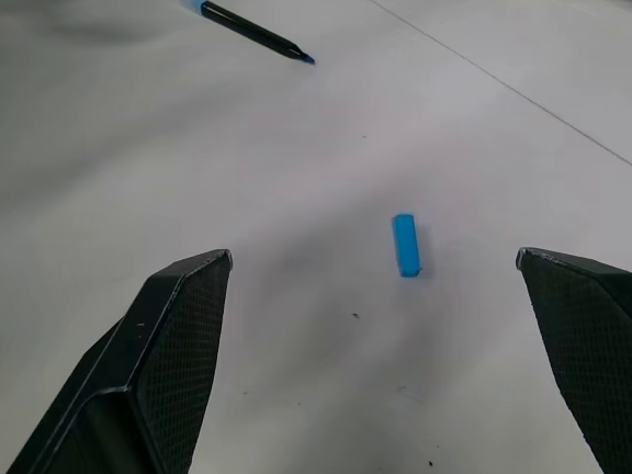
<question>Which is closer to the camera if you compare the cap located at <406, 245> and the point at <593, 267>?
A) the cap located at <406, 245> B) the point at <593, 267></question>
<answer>B</answer>
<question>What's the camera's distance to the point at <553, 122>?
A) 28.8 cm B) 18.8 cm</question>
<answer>A</answer>
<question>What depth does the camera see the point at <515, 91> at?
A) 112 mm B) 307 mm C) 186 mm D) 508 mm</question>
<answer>B</answer>
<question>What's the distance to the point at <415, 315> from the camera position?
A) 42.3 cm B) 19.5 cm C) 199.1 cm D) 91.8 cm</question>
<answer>B</answer>
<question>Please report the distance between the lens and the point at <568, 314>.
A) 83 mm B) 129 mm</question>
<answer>A</answer>
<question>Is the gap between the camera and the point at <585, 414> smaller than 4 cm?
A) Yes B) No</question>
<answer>B</answer>
